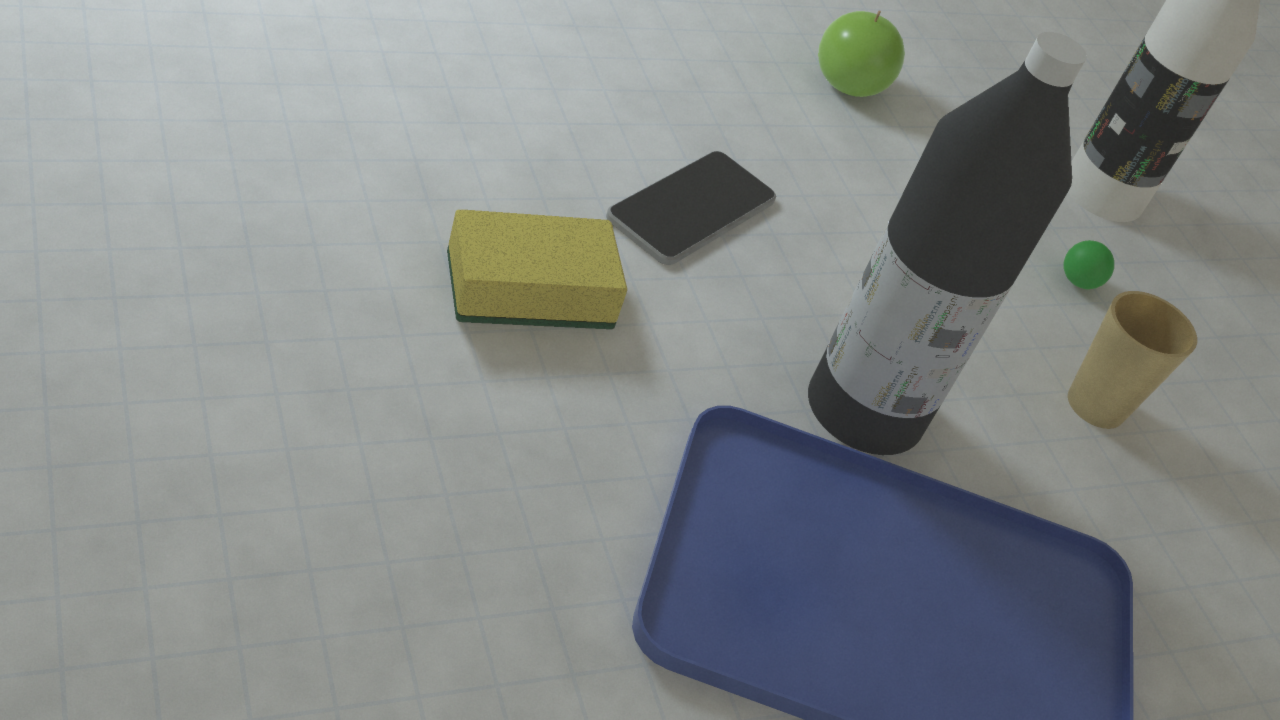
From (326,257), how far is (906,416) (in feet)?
1.346

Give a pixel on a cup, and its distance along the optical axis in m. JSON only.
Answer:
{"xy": [1127, 362], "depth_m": 1.044}

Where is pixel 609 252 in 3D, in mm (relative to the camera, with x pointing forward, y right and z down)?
(1032, -21, -75)

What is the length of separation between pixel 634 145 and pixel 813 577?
42.2 centimetres

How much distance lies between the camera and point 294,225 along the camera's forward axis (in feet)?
3.378

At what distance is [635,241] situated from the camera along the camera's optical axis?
1105mm

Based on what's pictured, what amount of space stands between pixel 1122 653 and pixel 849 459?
214 mm

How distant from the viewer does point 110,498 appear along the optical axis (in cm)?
84.0

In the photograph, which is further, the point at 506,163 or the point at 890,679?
the point at 506,163

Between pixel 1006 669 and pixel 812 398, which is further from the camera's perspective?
pixel 812 398

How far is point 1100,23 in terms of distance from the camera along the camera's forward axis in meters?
1.534

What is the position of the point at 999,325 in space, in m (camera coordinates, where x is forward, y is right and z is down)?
(1.150, 0.280, -0.027)

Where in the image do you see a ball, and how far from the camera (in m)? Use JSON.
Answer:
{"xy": [1089, 264], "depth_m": 1.182}

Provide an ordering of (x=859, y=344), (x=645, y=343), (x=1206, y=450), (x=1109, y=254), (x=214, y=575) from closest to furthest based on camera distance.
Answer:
(x=214, y=575) < (x=859, y=344) < (x=645, y=343) < (x=1206, y=450) < (x=1109, y=254)

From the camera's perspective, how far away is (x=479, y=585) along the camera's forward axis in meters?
0.863

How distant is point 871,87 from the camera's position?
1.289 m

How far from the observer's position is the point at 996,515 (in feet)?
3.292

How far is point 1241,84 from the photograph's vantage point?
4.988 ft

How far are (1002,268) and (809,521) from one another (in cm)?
20.4
